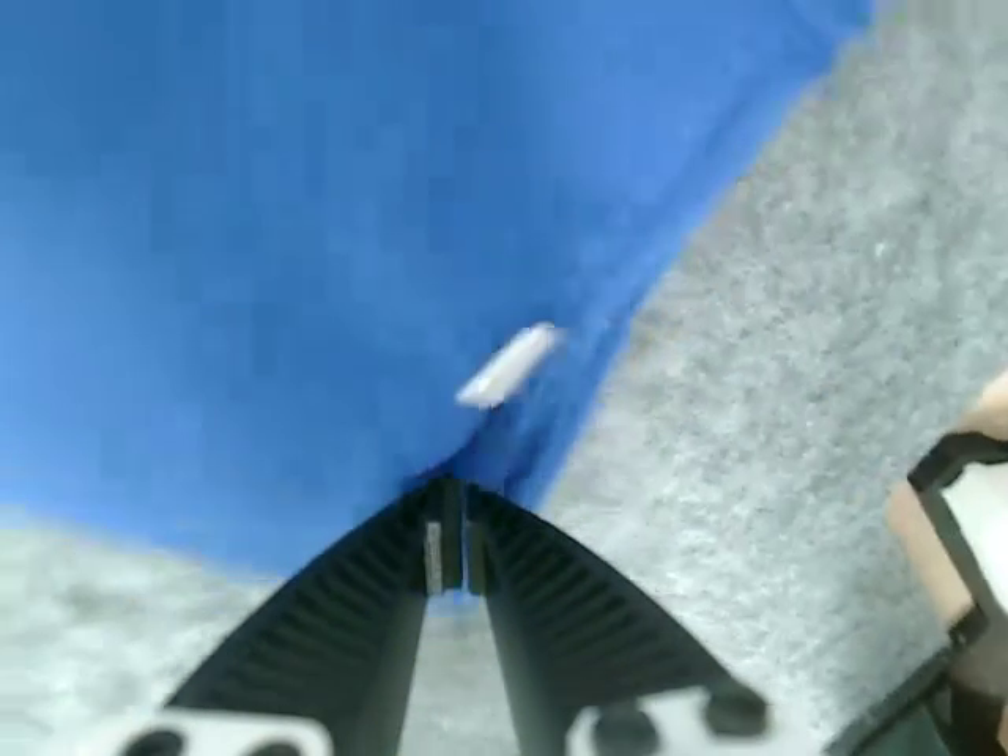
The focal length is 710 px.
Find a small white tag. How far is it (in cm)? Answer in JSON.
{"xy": [512, 367], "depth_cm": 13.6}
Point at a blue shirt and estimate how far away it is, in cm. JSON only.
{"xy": [317, 237], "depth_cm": 12.8}
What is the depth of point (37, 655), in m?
0.188
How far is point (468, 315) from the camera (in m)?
0.130
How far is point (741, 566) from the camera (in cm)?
18.0
